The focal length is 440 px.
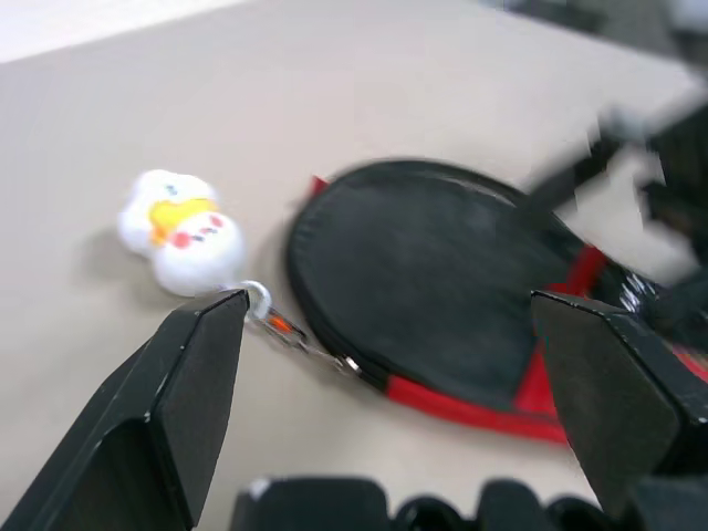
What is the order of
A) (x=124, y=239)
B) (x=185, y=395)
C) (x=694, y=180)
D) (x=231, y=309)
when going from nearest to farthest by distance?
(x=185, y=395) → (x=231, y=309) → (x=694, y=180) → (x=124, y=239)

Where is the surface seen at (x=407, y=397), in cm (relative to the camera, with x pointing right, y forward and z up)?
(2.4, 18.8, -5.6)

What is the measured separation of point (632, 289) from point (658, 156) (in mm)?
67

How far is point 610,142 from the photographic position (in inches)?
8.50

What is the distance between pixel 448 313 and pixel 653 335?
0.494 ft

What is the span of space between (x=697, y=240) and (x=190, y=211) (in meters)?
0.23

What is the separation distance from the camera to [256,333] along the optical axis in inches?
8.08

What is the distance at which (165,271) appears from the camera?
0.661 feet

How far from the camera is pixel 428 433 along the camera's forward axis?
182 millimetres

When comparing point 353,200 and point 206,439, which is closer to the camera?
point 206,439

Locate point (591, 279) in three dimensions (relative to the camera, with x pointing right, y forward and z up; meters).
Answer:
(0.124, 0.221, -0.006)

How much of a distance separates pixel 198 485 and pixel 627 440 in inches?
2.74

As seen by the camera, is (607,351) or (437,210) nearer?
(607,351)

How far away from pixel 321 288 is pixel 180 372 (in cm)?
15.2

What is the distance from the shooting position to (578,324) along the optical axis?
0.09 meters

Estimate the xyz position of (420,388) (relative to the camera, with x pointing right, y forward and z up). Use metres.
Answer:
(0.030, 0.187, -0.052)

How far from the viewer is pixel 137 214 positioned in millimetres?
212

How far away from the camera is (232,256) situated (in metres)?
0.21

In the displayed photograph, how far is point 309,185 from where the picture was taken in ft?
0.96

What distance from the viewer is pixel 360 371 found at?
196 mm

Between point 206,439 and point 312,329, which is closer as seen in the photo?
point 206,439

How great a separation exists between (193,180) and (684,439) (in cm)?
22.4

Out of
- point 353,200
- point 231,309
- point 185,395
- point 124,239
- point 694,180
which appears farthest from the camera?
point 353,200
